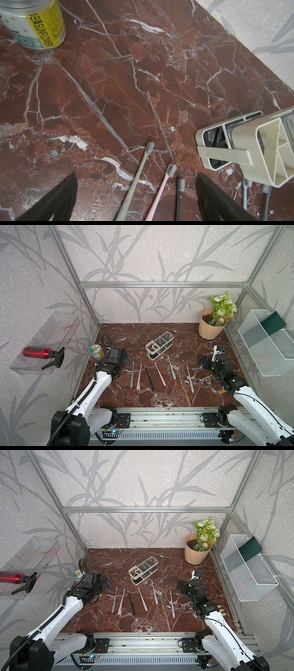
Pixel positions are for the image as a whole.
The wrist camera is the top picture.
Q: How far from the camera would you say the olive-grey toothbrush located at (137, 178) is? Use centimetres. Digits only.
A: 21.9
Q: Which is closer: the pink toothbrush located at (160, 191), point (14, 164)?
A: point (14, 164)
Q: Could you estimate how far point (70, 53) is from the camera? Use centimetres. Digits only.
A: 21.4
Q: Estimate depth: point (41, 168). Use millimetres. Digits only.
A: 170
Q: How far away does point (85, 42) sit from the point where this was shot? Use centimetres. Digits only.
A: 22.8
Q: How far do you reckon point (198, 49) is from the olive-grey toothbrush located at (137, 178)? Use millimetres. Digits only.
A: 330
